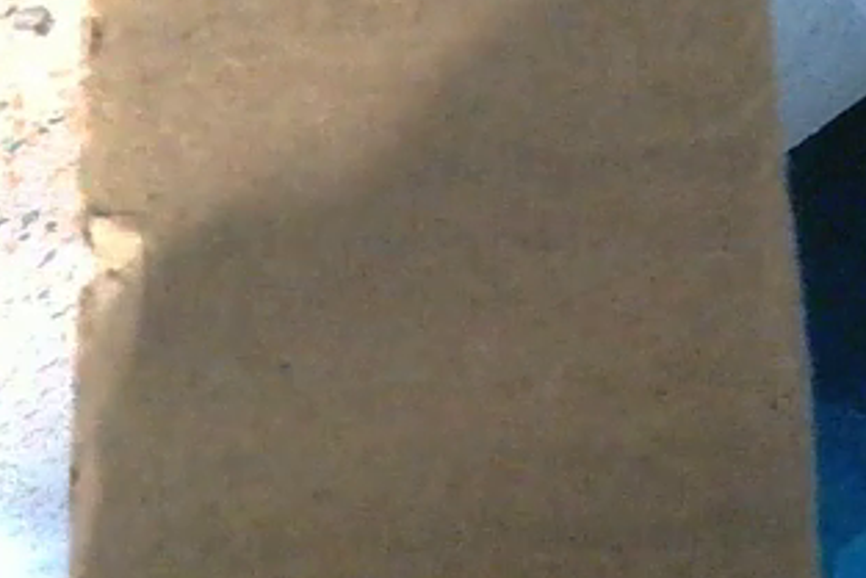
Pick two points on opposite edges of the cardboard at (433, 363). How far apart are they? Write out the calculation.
True span ≈ 3.7 cm
Edges: (81, 363), (800, 363)
Span in the image = 800 - 81 = 719 px
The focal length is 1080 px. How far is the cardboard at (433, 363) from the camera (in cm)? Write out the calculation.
Distance = focal length × true span / span in the image = 1080 × 3.7 / 719 = 5.6 cm
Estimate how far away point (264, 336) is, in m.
0.06
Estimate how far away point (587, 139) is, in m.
0.06
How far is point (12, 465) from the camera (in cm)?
24.4
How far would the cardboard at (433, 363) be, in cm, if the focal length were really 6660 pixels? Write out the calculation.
Distance = focal length × true span / span in the image = 6660 × 3.7 / 719 = 34.3 cm
